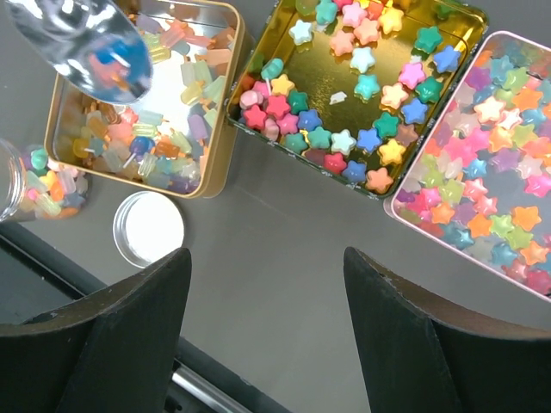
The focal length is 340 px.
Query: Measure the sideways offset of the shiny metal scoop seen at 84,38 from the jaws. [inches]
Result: left: 4.6
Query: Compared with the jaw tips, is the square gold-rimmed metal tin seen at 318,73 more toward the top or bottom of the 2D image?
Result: top
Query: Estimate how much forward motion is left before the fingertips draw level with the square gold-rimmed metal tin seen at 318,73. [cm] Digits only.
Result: 23.9
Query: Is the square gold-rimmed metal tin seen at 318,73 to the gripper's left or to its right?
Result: right
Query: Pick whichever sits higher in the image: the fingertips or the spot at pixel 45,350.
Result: the fingertips
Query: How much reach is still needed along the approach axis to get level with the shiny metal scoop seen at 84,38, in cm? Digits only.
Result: 14.0
